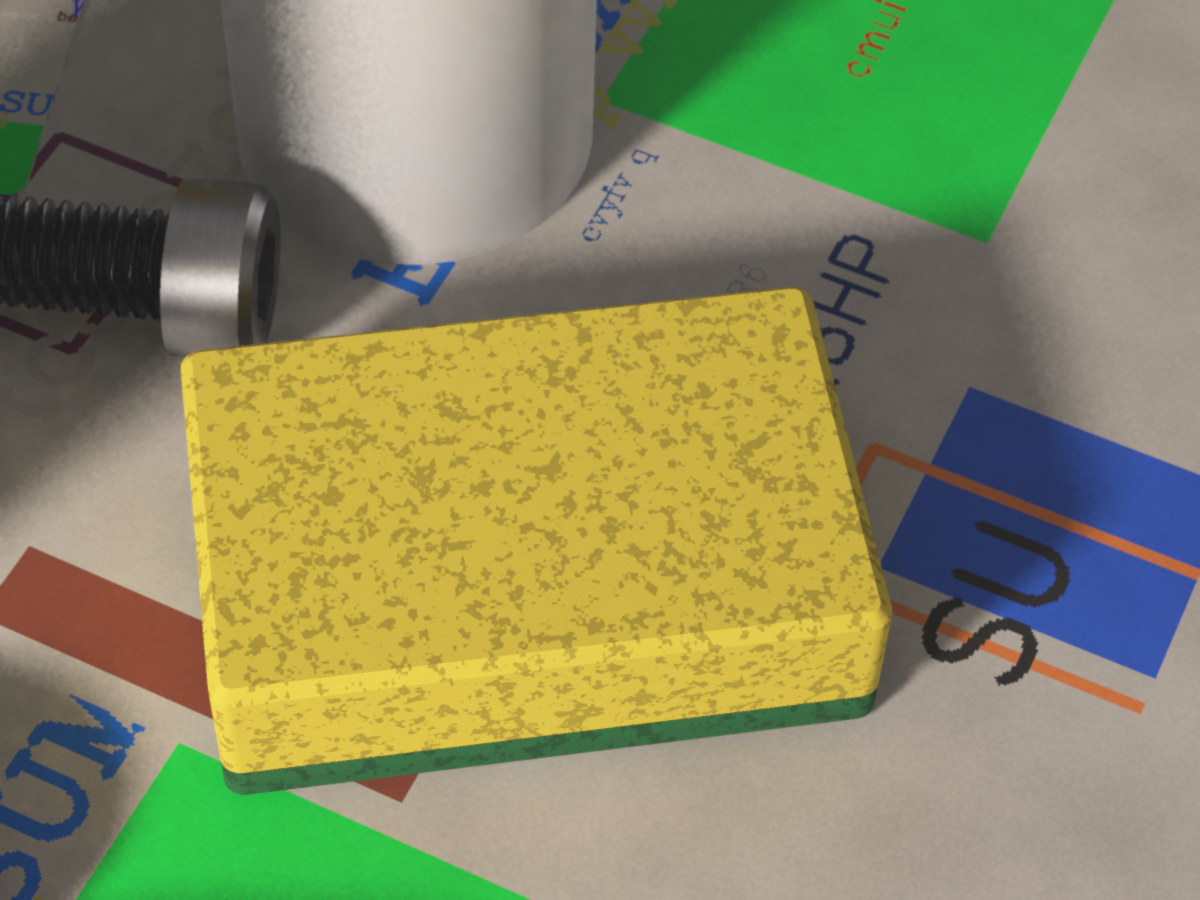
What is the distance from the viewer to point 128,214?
482 millimetres

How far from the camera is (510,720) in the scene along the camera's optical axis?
432 millimetres

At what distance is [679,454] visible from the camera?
44.3 cm

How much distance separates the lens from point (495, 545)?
17.01 inches

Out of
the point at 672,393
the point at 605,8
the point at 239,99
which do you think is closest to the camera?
the point at 672,393

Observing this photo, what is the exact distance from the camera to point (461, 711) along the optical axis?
42.8 centimetres

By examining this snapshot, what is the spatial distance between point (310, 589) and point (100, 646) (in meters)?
0.05

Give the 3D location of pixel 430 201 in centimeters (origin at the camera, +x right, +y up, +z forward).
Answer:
(-3.0, 4.4, 49.0)

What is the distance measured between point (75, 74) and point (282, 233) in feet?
0.19

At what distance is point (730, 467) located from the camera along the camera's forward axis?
44.2cm

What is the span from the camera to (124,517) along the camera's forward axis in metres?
0.47

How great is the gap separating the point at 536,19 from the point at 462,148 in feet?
0.09

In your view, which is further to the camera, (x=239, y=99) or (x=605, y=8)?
(x=605, y=8)

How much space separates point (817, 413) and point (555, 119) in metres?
0.08

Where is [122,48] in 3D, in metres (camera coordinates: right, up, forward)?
(-0.091, 0.077, 0.534)

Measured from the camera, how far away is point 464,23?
1.499ft

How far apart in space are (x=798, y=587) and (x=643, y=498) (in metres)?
0.03

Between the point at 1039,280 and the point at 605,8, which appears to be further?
the point at 605,8

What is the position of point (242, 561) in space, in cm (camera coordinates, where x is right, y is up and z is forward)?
(-5.5, -1.7, 42.9)

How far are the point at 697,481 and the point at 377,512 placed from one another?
0.166ft

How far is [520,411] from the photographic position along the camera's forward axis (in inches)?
17.62

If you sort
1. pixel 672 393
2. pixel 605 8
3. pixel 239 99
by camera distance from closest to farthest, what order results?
pixel 672 393 < pixel 239 99 < pixel 605 8
